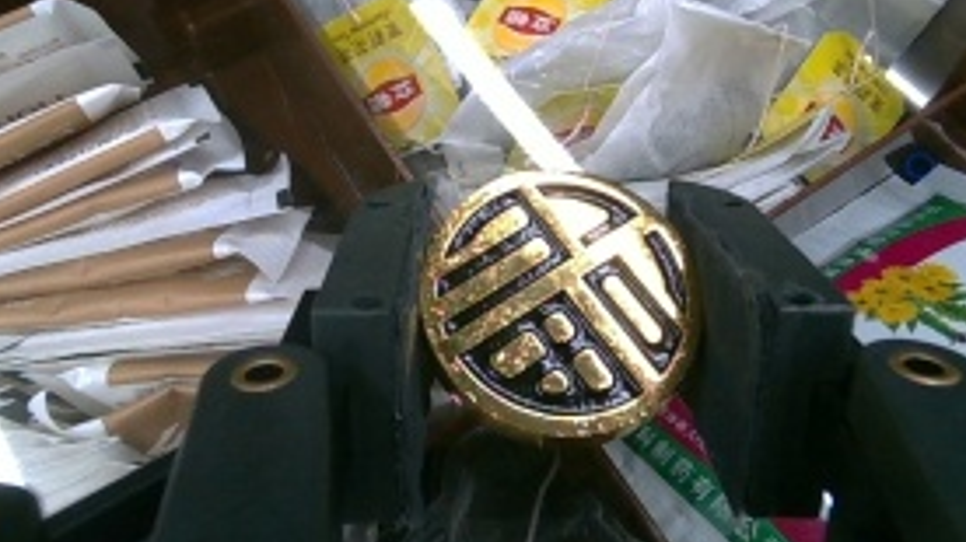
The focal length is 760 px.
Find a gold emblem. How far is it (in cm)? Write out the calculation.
Pixel: (554, 298)
Endpoints: (558, 176), (558, 438)
Size in the image = 438 − 176 = 262 px
True size ≈ 3.0 cm
Distance from the camera = focal length × true size / size in the image = 760 × 3.0 / 262 = 8.7 cm
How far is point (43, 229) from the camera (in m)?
0.14
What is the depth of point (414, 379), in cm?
7.8
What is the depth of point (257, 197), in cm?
14.2
